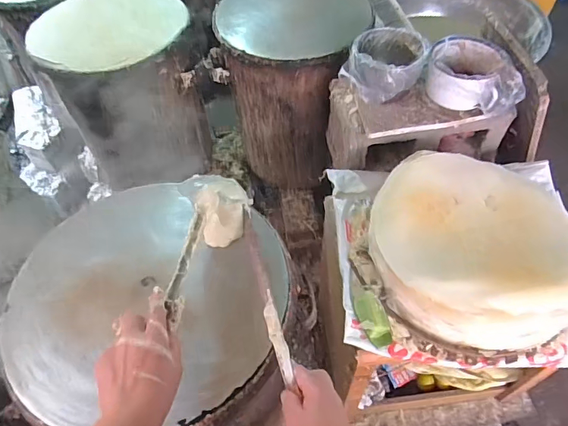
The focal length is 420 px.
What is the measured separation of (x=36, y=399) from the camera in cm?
49.8

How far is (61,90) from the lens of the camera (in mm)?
1099

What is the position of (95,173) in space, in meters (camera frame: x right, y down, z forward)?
(-0.658, -0.135, 1.498)

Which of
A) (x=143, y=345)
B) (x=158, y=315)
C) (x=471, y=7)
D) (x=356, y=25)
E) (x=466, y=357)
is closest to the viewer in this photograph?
(x=143, y=345)

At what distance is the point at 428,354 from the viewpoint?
698mm

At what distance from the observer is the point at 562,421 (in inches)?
48.32

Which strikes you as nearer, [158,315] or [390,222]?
[158,315]

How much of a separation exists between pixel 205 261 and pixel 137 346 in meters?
0.202

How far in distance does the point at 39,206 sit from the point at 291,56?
26.56 inches

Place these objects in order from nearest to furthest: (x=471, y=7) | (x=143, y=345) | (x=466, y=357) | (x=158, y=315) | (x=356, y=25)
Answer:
(x=143, y=345) → (x=158, y=315) → (x=466, y=357) → (x=356, y=25) → (x=471, y=7)

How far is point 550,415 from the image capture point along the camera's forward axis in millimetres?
1239

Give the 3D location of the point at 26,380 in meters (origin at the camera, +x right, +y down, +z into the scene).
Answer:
(-0.307, 0.200, 0.510)

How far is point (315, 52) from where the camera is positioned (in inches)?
37.80

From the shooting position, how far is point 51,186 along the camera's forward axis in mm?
1610

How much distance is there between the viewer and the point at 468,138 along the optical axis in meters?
1.020

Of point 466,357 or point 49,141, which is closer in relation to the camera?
point 466,357

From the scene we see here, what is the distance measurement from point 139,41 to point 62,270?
646 mm

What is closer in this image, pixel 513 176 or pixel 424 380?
pixel 513 176

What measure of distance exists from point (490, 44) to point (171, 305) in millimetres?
834

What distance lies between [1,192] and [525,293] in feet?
3.134

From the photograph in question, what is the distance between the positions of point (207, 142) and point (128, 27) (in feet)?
1.366

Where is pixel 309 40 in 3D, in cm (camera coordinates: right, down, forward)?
(6.0, -39.9, 98.3)

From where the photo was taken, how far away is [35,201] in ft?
3.219
